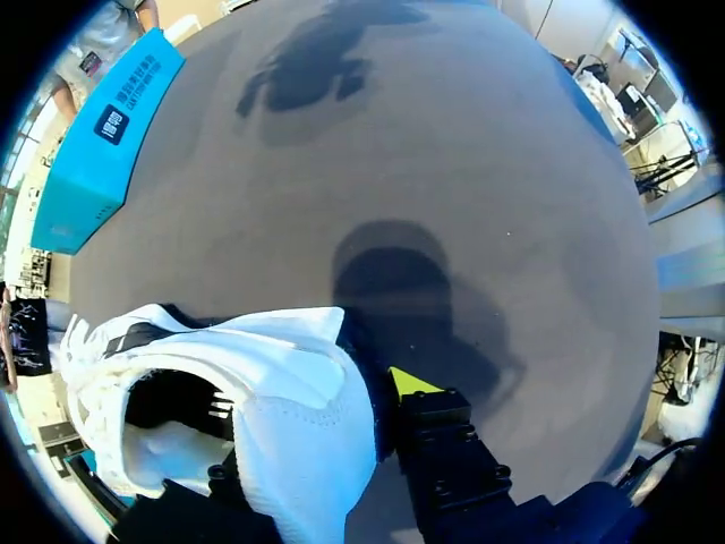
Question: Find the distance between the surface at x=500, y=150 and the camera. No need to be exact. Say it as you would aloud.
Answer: Fourteen centimetres.

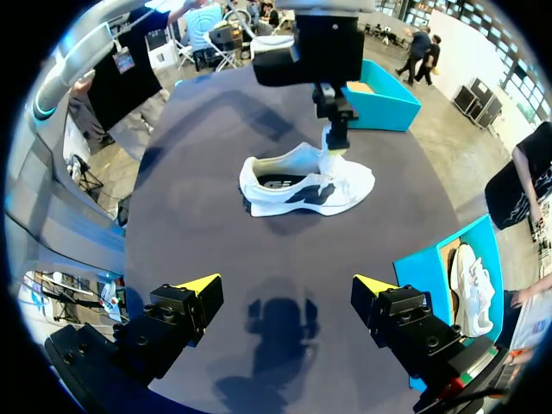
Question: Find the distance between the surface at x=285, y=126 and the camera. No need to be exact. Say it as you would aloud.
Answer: Forty-nine centimetres.

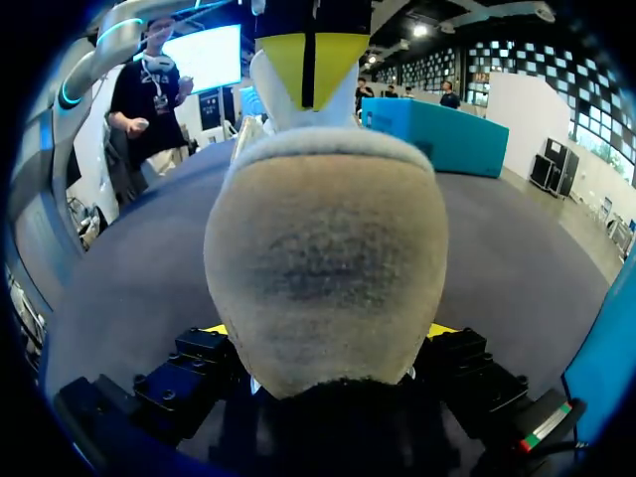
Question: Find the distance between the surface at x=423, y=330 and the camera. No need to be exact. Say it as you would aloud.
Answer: Six centimetres.

